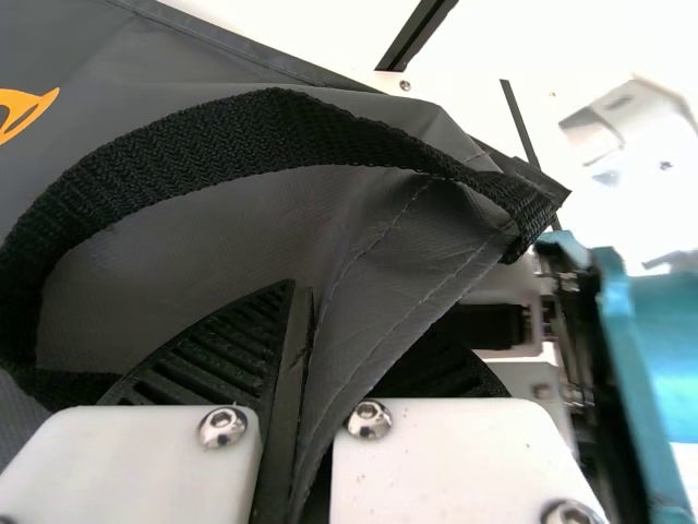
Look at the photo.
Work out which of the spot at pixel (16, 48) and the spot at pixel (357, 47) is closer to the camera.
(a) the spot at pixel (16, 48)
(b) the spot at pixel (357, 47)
(a) the spot at pixel (16, 48)
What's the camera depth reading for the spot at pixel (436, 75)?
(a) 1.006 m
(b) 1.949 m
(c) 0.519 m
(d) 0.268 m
(c) 0.519 m
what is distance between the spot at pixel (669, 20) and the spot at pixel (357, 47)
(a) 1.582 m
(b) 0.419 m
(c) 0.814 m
(b) 0.419 m
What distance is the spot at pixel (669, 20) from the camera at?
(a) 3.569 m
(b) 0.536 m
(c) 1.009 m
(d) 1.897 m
(b) 0.536 m
